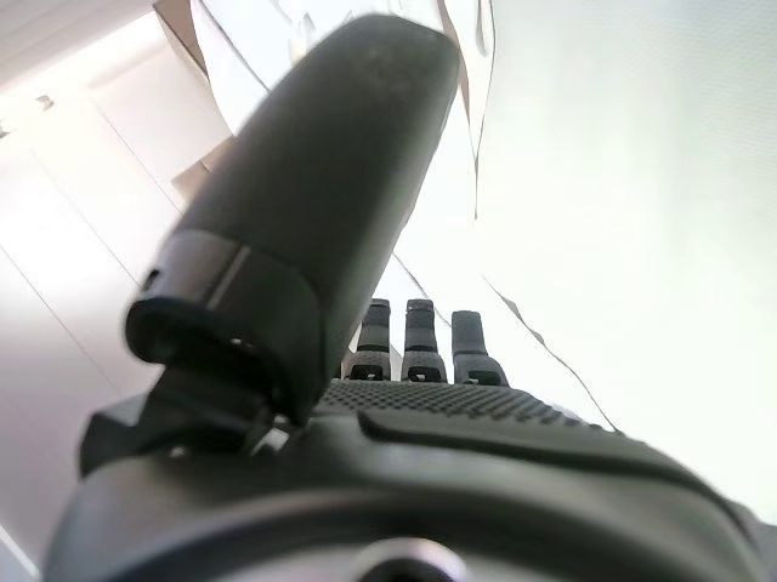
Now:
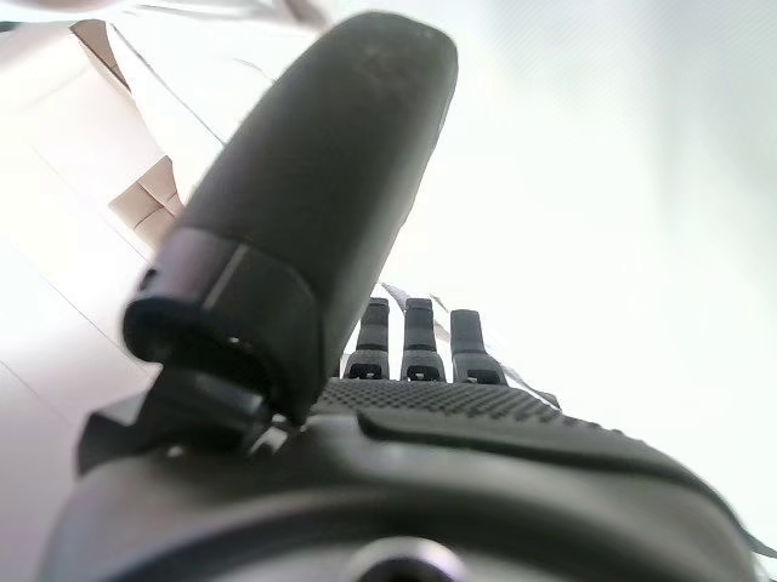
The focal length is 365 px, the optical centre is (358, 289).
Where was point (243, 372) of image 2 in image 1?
on the gripper
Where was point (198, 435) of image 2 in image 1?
on the gripper
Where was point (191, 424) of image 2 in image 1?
on the gripper
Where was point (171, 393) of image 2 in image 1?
on the gripper
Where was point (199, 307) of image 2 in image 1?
on the gripper
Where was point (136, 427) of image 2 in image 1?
on the gripper
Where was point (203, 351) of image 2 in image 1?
on the gripper
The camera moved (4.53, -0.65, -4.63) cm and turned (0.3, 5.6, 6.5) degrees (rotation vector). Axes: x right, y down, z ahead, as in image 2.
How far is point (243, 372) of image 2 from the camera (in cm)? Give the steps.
In image 1: it moves with the camera, so can't triangulate
Depth ~ 5.5 cm
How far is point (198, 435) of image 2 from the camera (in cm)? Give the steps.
In image 1: it moves with the camera, so can't triangulate
Depth ~ 5.4 cm
